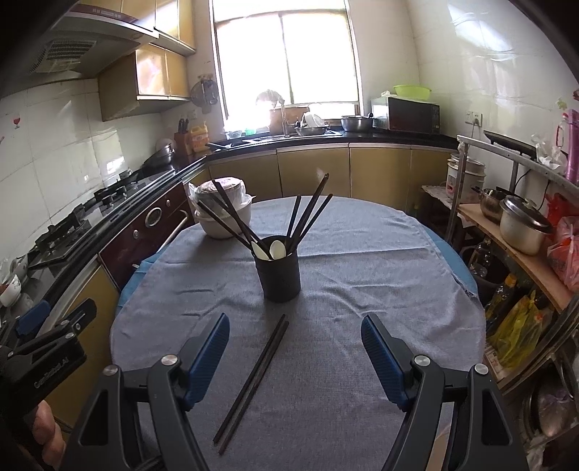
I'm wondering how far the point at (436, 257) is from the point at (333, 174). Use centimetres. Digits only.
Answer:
95
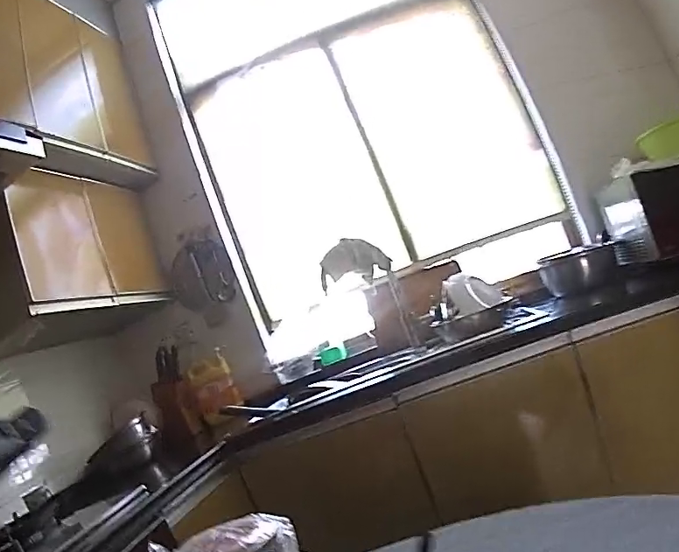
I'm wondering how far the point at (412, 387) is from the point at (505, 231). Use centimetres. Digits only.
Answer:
81
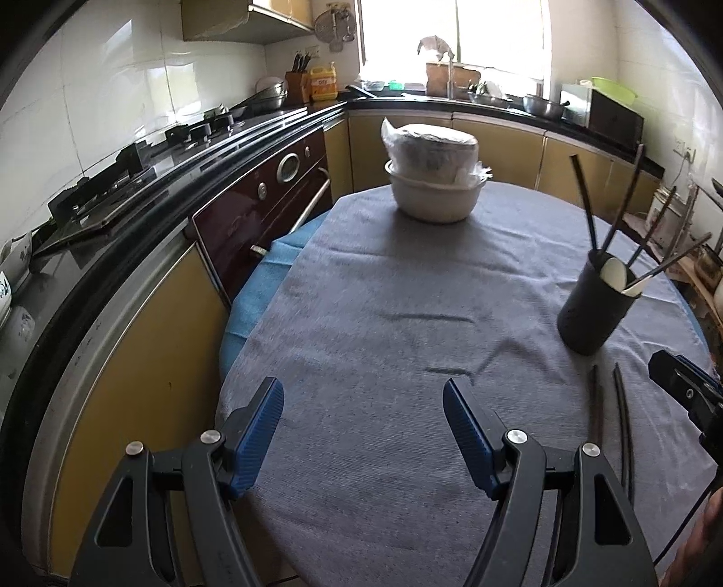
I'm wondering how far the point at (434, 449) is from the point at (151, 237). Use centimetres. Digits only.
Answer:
33
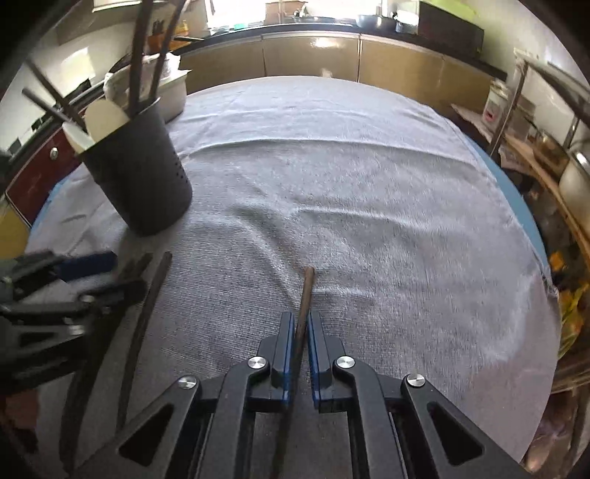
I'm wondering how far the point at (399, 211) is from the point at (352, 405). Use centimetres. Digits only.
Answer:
15
